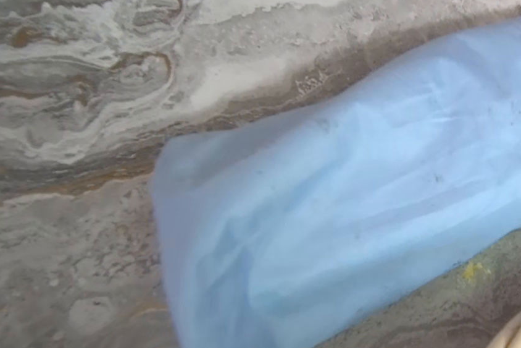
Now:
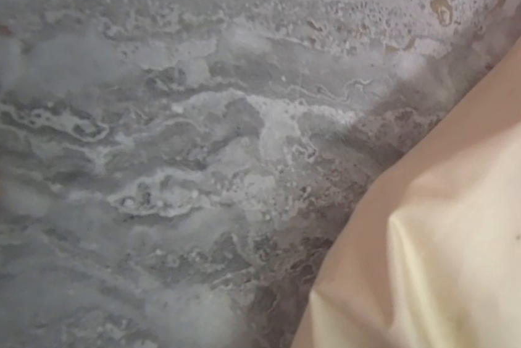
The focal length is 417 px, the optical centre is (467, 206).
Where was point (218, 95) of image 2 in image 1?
out of view
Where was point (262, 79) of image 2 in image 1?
out of view
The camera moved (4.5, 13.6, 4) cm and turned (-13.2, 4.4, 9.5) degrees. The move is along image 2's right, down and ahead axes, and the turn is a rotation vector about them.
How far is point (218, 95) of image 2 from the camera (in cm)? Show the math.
Same point in image 1: out of view, so can't triangulate
Depth ≈ 11.2 cm
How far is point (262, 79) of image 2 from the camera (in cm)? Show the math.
Same point in image 1: out of view, so can't triangulate
Depth ≈ 11.6 cm
